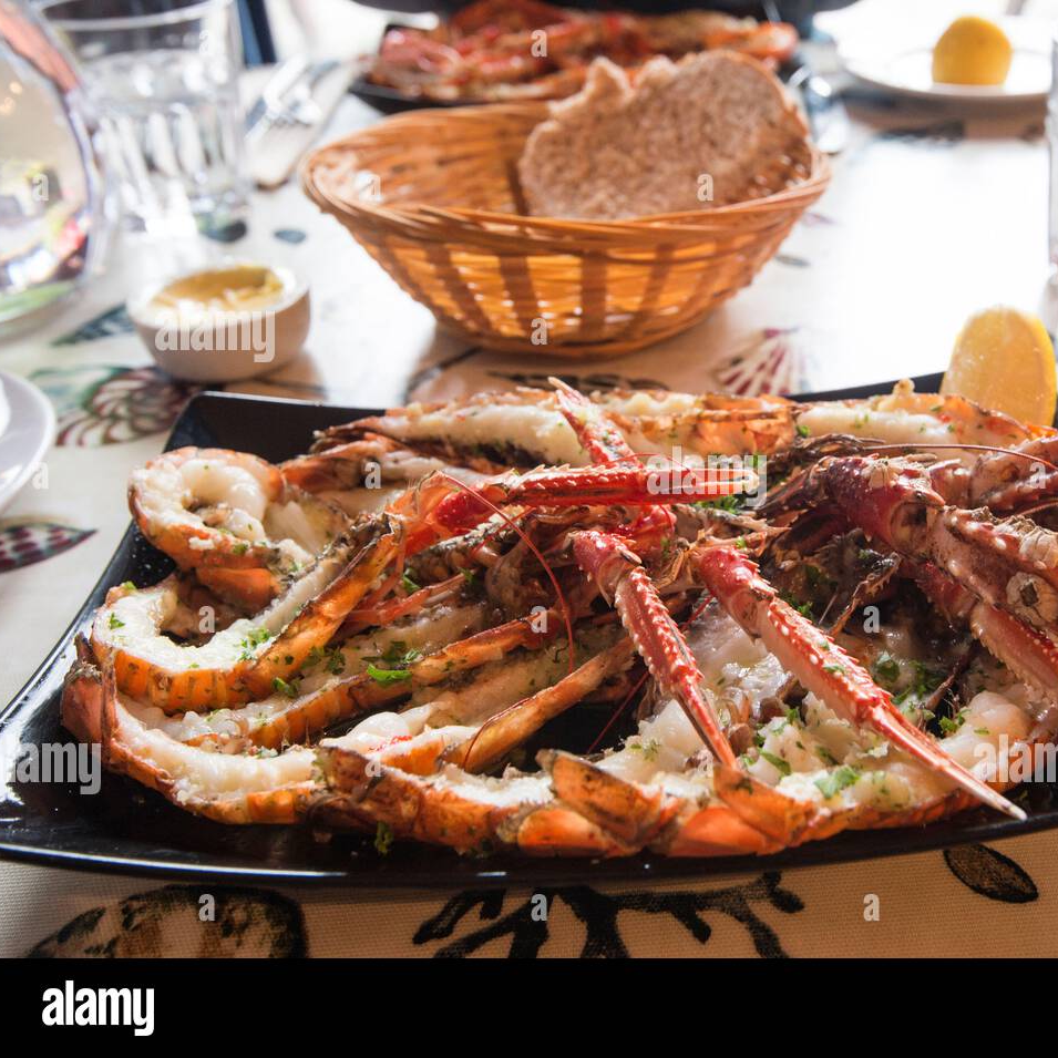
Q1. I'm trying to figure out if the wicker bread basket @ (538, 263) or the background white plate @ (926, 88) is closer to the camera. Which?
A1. the wicker bread basket

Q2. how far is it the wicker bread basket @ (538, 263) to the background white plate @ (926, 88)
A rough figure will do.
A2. approximately 36 cm

